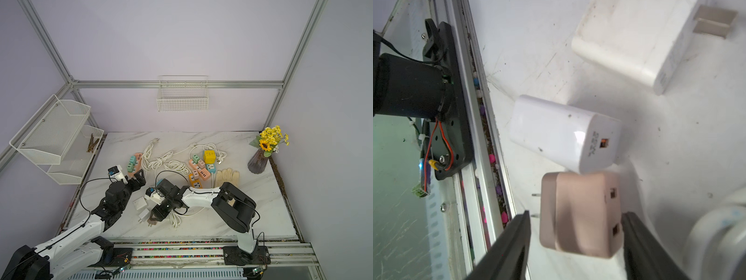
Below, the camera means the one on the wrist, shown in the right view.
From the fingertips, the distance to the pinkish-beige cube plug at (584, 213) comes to 0.3 inches.
